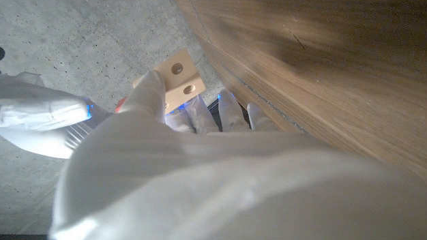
From the camera, how far is the small pale wooden block seen at <180, 82>? In m, please. Digits only.
Answer:
0.135
Estimate the camera's range to pixel <377, 138>. In m, please. Digits only.
Answer:
0.164
Say which is more distant from the camera: pixel <330, 12> or pixel <324, 129>.
Answer:
pixel <324, 129>
need distance the small pale wooden block seen at <180, 82> to pixel <205, 72>
In m, please. Digits only.
Answer:
0.712
depth of pixel <219, 17>
In m, please. Digits only.
Answer:
0.317
Guess how far pixel <148, 69> is from the lens. In m, please. Digits only.
Answer:
0.690
Checking: how far is pixel <205, 72> from my camera right now? In m, please. Digits only.
Answer:
0.817
Not the pixel distance, the real one: how far is pixel <219, 17> from pixel <148, 69>? In m, please. Digits only.
Answer:
0.489
